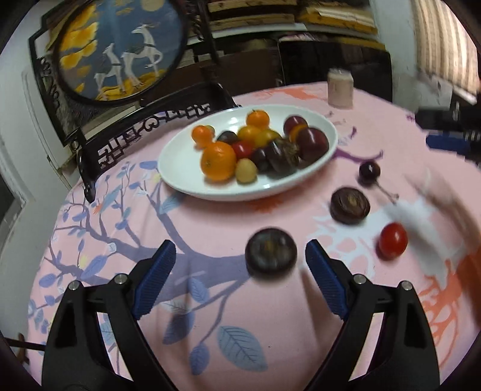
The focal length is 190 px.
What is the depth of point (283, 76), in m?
0.987
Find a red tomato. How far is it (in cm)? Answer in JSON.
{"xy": [392, 240], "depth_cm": 10.7}
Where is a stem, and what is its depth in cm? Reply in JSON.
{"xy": [385, 190], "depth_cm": 16.8}
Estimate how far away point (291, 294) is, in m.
0.121
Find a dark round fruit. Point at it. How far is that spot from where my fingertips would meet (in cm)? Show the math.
Where the fingertips would meet: pixel (239, 239), depth ≈ 13.1 cm
Dark round fruit: pixel (270, 252), depth ≈ 12.4 cm
Ahead = object depth - fingertip depth = 12.4 - 13.1 = -0.7 cm
Right of the fingertips ≈ 2.1 cm
Down from the fingertips ≈ 0.9 cm
Total distance = √(ahead² + right² + down²) = √((-0.7)² + 2.1² + 0.9²) = 2.4 cm
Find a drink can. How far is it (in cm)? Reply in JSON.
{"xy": [339, 87], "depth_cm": 32.9}
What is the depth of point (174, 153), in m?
0.275
